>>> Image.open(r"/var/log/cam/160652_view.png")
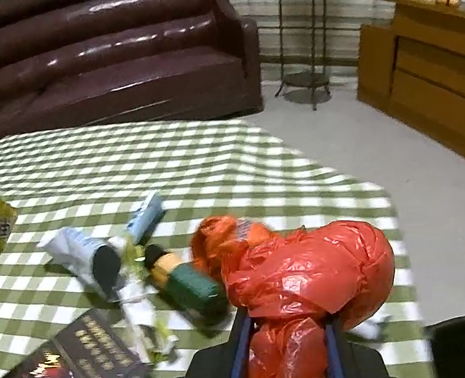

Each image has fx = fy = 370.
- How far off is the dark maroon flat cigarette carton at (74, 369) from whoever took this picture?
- 15.8cm
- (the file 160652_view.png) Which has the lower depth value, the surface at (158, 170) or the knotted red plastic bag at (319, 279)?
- the knotted red plastic bag at (319, 279)
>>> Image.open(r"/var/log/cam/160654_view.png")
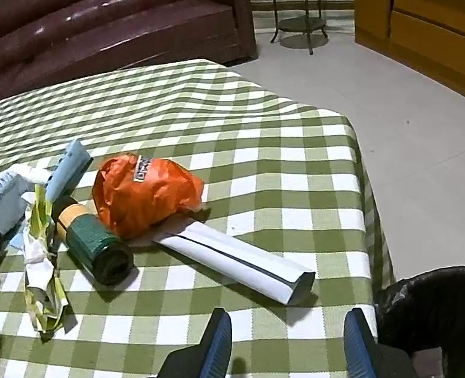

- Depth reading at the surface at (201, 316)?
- 14.6cm
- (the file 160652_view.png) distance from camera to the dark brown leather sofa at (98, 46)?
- 189.8cm
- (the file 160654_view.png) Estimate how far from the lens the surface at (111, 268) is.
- 16.4cm
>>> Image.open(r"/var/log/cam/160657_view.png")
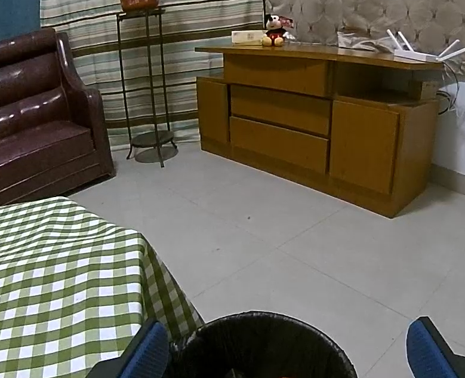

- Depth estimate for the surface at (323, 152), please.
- 160.3cm
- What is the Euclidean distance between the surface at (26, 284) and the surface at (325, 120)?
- 140.3cm
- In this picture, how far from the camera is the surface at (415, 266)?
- 117.9cm
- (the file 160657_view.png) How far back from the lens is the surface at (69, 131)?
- 189.4cm
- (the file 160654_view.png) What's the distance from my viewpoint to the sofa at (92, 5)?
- 179.1cm
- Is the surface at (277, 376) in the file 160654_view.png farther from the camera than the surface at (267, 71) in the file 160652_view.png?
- no
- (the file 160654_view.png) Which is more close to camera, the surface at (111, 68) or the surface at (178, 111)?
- the surface at (178, 111)
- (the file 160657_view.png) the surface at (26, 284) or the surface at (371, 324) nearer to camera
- the surface at (26, 284)
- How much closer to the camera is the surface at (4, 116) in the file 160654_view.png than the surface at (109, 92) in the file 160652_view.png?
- 117.0cm
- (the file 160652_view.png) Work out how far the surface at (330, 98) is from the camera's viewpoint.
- 211.9cm
